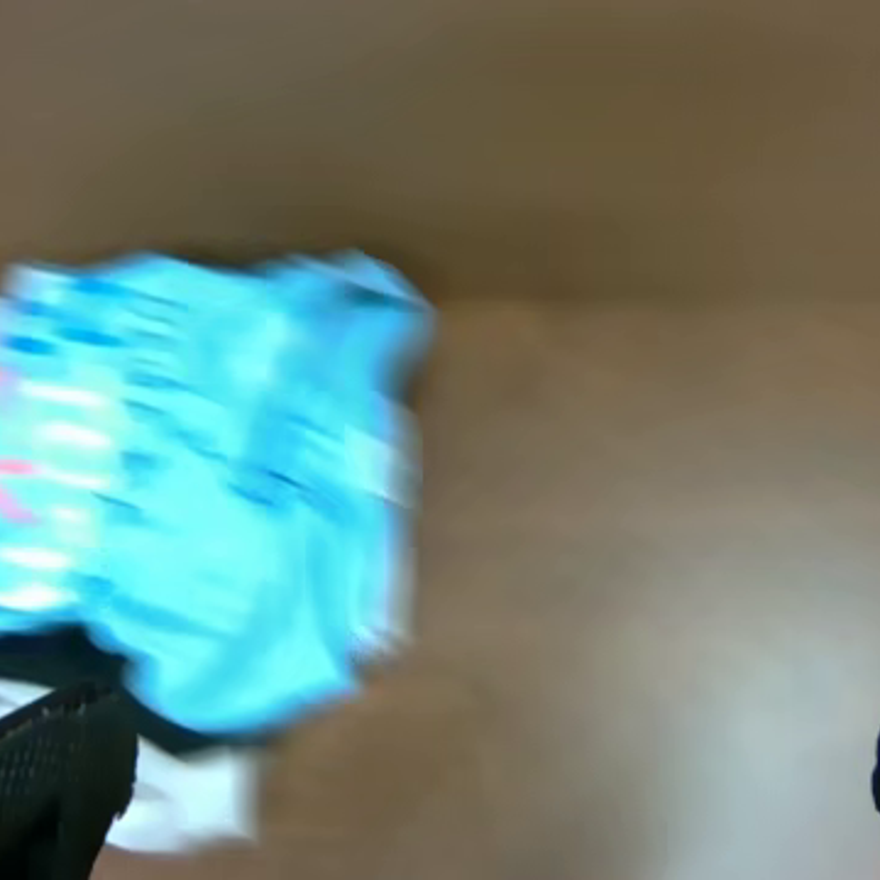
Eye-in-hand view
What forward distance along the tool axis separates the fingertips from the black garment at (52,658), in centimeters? 22.3 cm
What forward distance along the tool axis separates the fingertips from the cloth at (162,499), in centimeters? 24.4 cm
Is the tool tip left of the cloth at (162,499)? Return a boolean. false
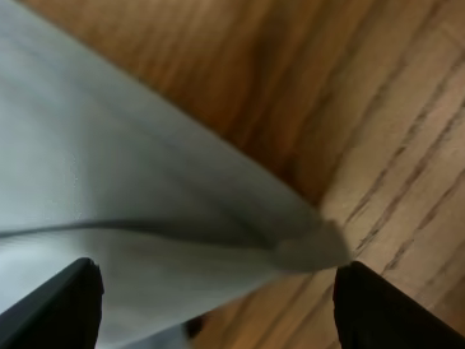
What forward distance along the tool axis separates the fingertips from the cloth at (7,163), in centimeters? 2.7 cm
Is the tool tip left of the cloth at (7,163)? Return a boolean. false
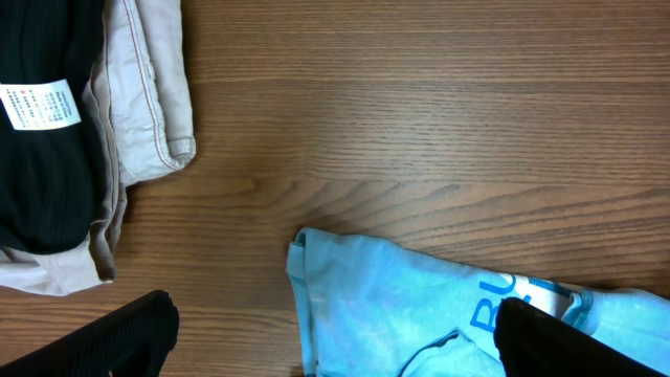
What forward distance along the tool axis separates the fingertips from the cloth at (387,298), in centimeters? 14.8 cm
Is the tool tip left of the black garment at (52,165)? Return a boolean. false
